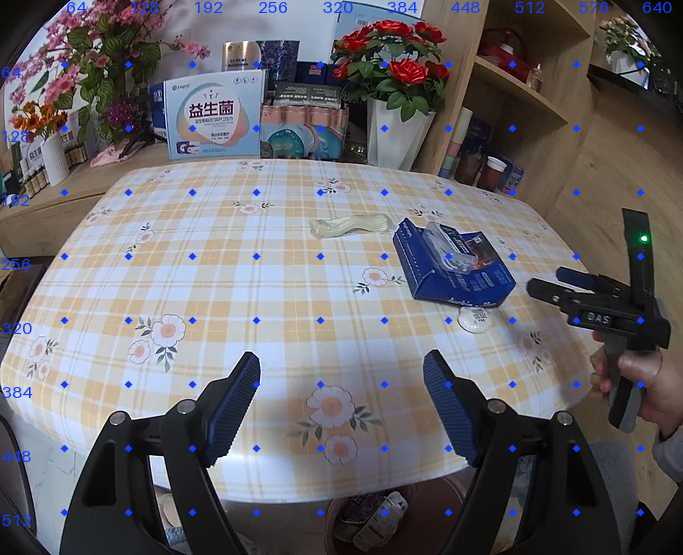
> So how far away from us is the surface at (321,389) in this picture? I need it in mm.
212
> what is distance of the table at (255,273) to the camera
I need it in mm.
290
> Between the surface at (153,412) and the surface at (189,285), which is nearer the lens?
surface at (153,412)
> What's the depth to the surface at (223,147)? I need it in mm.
573
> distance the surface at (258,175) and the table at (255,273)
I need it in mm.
269
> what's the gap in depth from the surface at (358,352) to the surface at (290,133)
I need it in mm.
274
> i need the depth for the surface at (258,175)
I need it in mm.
461
